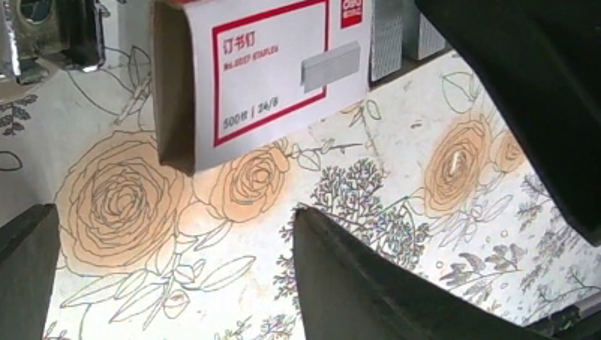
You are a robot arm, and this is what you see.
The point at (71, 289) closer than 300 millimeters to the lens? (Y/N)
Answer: Y
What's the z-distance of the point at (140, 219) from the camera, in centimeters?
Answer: 16 centimeters or so.
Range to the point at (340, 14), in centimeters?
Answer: Roughly 17 centimeters from the viewpoint.
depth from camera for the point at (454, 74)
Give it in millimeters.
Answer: Its depth is about 237 millimeters.
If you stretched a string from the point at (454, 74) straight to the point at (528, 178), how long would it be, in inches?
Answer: It's about 4 inches.
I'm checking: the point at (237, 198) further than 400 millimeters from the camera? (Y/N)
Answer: N
